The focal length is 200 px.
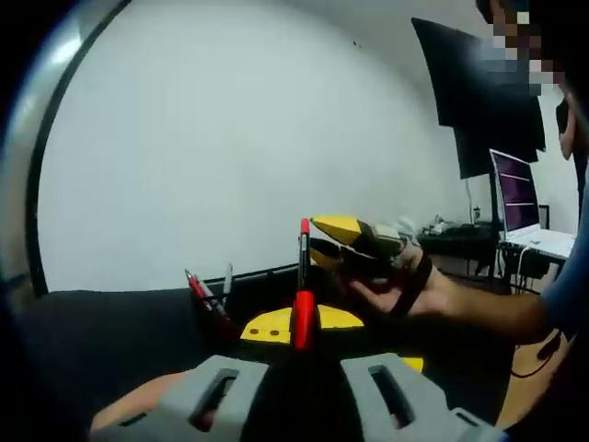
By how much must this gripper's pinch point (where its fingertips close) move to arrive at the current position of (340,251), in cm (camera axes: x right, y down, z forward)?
(5.1, -1.7, 9.3)

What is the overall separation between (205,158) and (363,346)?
2.027 feet

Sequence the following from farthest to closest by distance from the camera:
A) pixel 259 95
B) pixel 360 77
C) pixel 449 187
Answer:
pixel 449 187
pixel 360 77
pixel 259 95

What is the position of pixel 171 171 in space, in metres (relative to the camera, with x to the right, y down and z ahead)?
(-0.378, -0.150, 0.478)

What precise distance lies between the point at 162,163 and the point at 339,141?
28.58 inches

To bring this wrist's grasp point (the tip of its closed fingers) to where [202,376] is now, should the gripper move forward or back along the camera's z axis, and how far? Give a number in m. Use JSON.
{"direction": "back", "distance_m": 0.080}

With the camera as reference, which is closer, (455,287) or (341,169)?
(455,287)

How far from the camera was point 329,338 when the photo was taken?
0.245ft

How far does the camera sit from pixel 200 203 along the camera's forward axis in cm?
53.2

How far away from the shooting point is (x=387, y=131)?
106.1cm

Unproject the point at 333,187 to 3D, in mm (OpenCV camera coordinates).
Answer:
(148, -147, 811)

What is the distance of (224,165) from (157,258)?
13.96 inches

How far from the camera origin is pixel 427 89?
1.44 metres

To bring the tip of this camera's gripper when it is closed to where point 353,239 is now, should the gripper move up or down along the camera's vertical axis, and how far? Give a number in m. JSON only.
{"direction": "up", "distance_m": 0.033}

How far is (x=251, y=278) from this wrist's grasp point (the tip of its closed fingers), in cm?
20.7

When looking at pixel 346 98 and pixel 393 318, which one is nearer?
pixel 393 318

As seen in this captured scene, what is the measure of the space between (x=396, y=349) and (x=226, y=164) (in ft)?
2.08

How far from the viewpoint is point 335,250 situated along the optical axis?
0.22 metres

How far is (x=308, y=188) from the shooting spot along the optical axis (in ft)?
2.44

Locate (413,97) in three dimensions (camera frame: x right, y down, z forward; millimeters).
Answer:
(1118, -1215, 1364)

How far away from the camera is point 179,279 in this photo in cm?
49.4

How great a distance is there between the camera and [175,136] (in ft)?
1.55

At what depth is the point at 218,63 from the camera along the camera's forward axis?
517mm

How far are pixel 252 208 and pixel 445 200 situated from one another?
6.528 feet

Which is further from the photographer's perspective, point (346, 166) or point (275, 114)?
point (346, 166)

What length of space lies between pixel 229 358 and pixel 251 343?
15 millimetres

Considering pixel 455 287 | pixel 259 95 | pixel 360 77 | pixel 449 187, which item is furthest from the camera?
pixel 449 187
